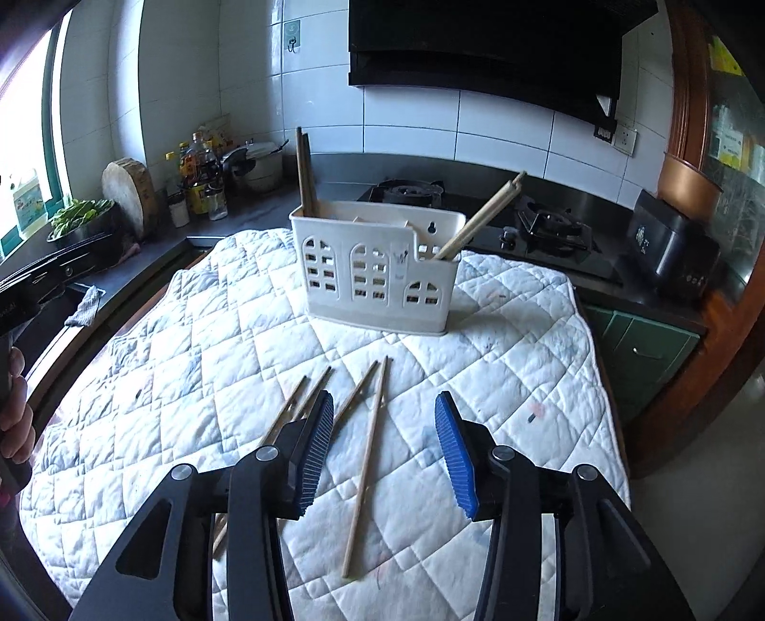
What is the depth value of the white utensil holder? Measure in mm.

Approx. 324 mm.

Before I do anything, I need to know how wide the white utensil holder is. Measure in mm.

Approx. 187 mm.

